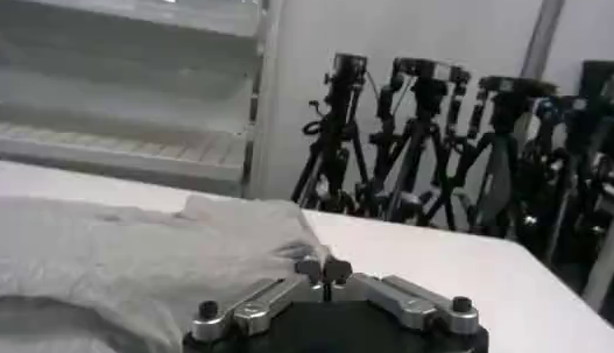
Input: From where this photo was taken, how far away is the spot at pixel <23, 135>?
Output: About 1.003 meters
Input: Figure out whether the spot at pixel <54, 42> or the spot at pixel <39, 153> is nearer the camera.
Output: The spot at pixel <39, 153>
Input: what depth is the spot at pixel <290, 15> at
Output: About 1.440 meters
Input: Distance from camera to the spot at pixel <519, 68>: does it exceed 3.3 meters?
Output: No
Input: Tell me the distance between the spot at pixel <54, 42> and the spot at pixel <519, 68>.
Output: About 1.730 meters
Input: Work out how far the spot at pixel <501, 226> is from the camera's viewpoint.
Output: About 1.164 meters
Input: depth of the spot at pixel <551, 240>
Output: About 1.193 meters
